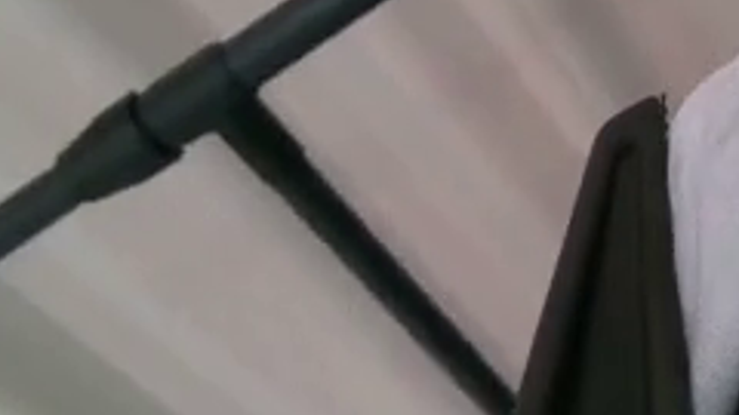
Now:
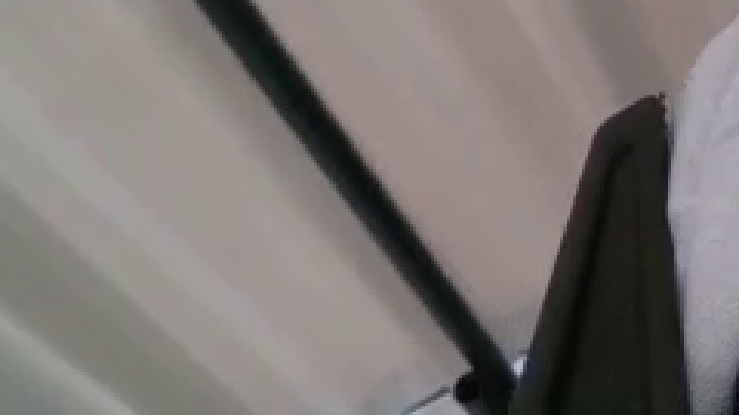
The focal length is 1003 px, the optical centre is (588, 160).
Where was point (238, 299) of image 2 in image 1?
out of view
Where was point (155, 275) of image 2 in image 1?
out of view
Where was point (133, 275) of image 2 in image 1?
out of view
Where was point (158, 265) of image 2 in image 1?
out of view
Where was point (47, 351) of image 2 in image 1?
out of view
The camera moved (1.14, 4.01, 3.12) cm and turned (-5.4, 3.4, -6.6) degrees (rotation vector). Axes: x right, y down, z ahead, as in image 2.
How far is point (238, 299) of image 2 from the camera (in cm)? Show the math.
Same point in image 1: out of view, so can't triangulate
Depth by eye ~ 135.9 cm
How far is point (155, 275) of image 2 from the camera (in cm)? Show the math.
Same point in image 1: out of view, so can't triangulate
Depth by eye ~ 129.7 cm
